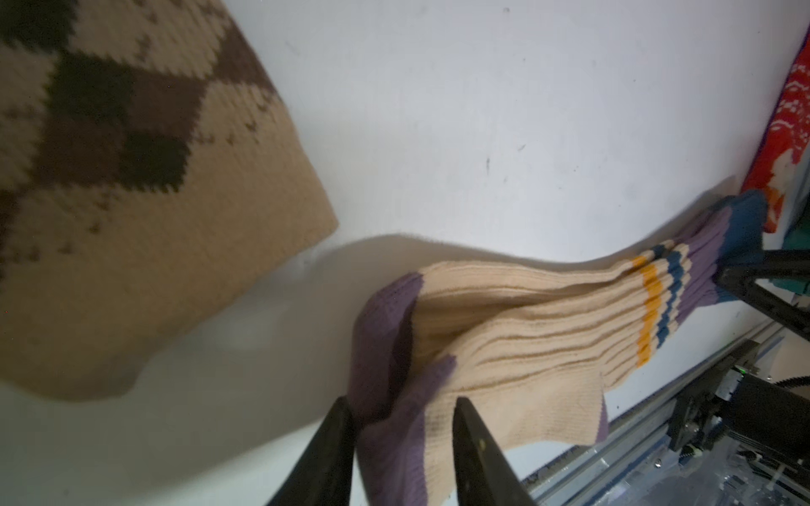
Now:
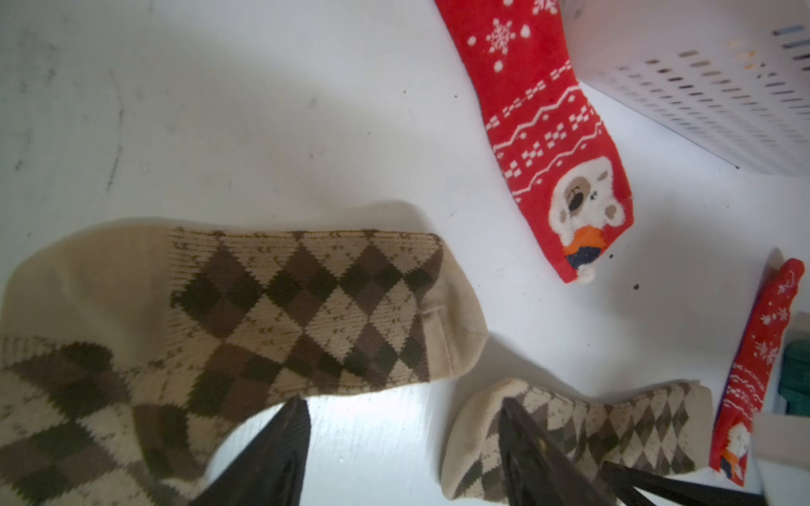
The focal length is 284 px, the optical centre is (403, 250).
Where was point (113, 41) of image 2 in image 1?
out of view
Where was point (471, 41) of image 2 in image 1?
out of view
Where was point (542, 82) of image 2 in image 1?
out of view
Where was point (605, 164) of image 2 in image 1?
out of view
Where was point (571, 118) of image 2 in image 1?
out of view
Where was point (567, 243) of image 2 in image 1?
out of view
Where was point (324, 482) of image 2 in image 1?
out of view
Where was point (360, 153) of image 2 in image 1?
out of view
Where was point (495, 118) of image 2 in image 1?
out of view
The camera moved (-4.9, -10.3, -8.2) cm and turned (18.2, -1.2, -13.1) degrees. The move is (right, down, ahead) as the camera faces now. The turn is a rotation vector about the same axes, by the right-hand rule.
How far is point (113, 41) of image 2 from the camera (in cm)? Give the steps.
In image 1: out of view, so can't triangulate
Depth ≈ 9.6 cm
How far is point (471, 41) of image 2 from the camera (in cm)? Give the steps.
In image 1: out of view, so can't triangulate
Depth ≈ 13.9 cm
